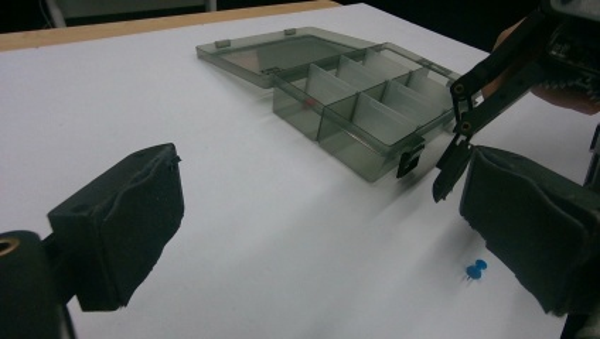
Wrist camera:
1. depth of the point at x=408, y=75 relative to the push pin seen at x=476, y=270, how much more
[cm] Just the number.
13
